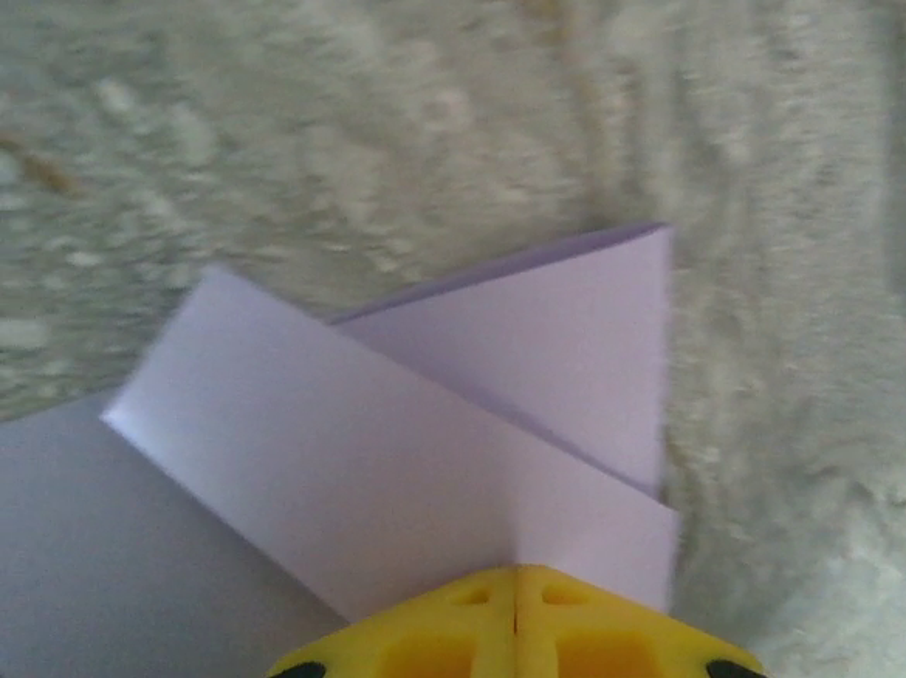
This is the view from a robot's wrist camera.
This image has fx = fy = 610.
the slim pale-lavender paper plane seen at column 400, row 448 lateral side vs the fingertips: left
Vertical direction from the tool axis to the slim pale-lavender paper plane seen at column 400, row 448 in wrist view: up
